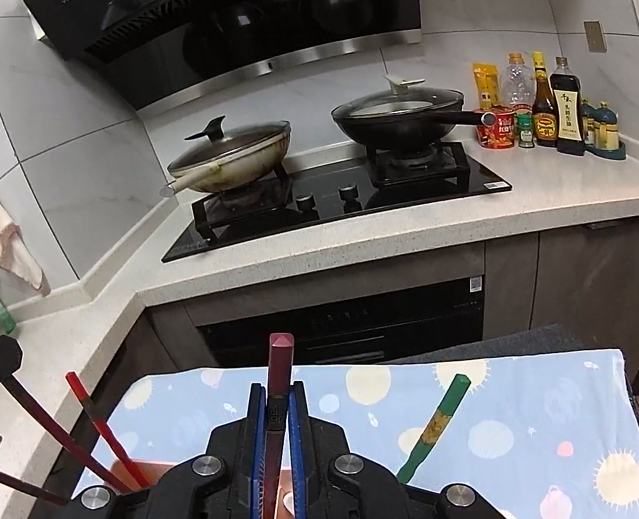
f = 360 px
(1) Camera-wise, the blue patterned cloth near (536, 439) or the green chopstick near (434, 425), which is closer?
Solution: green chopstick
(2) Pixel (163, 273) or pixel (487, 392), farther from camera?
Solution: pixel (163, 273)
(3) From where this photo was taken, how far away is pixel (231, 392) (millimetres)?
Solution: 423
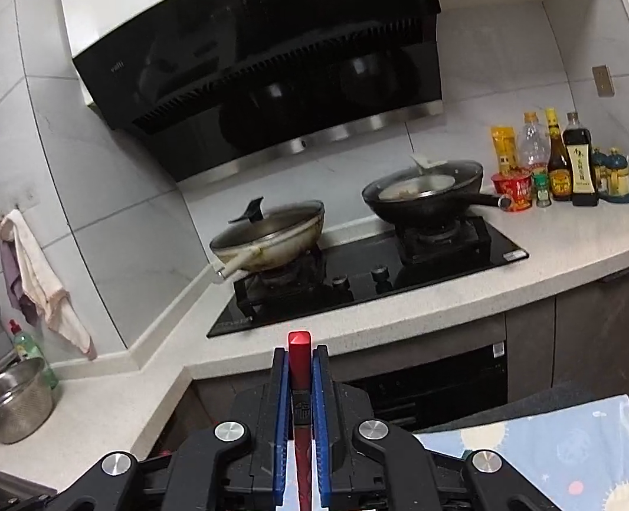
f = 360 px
(4) Camera-wise, pixel (141, 304) or pixel (491, 304), which is closer?
Solution: pixel (491, 304)
(5) Pixel (350, 320) or pixel (551, 142), farther from camera?
Solution: pixel (551, 142)
(6) From where this photo was taken, how far away is pixel (33, 134) (millimetres)?
Solution: 607
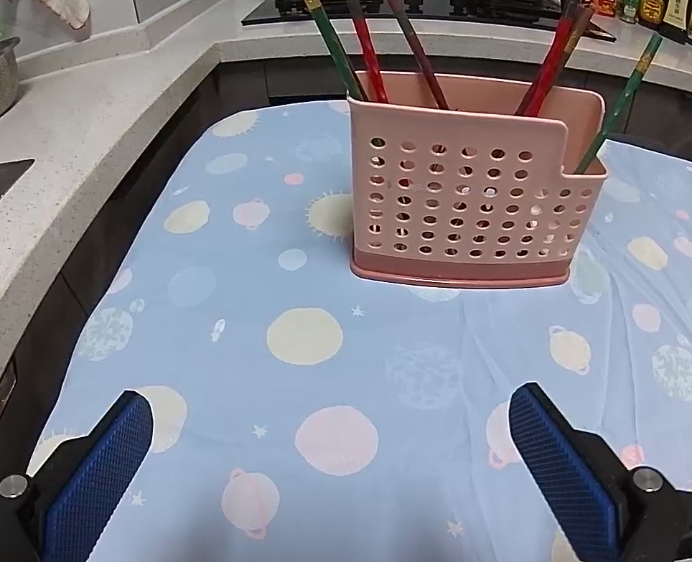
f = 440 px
(7) Camera-wise, pixel (281, 483) or the pink perforated utensil holder near (472, 197), which is closer?
Solution: pixel (281, 483)
(8) Pixel (114, 162) or the planet-print tablecloth near (326, 370), farther from camera?
Solution: pixel (114, 162)
(9) From where this photo was taken, how far away is pixel (172, 359) (millimetres)?
Solution: 298
